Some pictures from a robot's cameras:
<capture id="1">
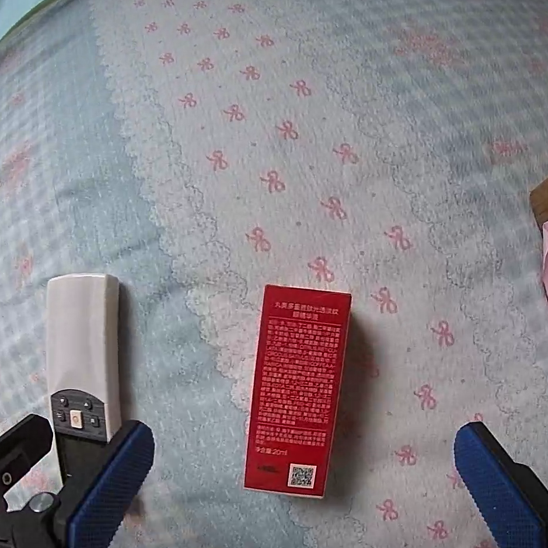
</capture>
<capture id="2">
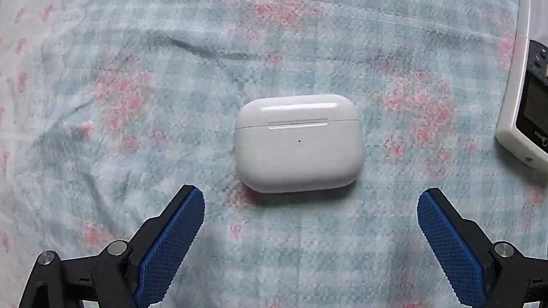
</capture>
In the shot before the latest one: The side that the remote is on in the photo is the left.
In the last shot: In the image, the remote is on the right.
